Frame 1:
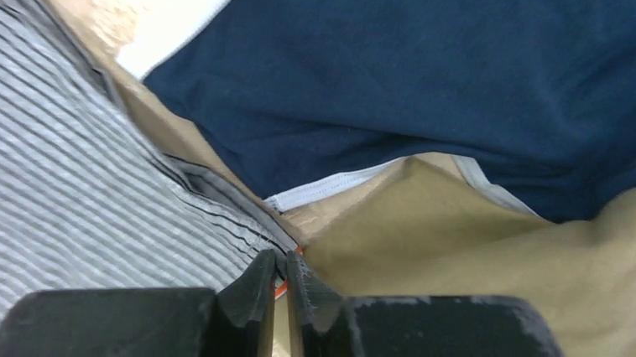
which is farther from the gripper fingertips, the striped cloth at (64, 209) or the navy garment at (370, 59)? The striped cloth
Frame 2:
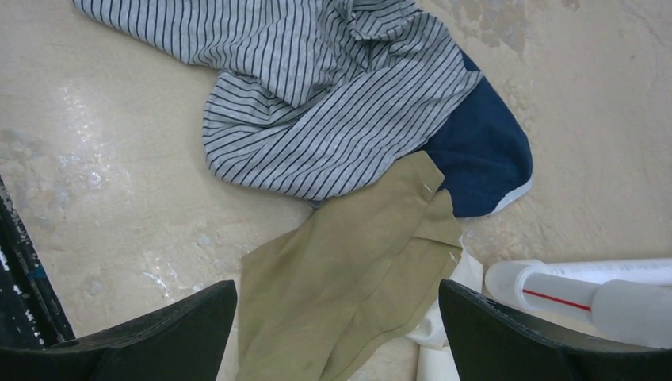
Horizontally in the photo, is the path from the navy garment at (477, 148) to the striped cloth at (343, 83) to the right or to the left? Left
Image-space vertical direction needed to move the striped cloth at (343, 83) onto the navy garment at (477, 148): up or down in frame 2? Down
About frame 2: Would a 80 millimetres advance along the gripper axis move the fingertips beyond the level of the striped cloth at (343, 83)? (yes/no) No
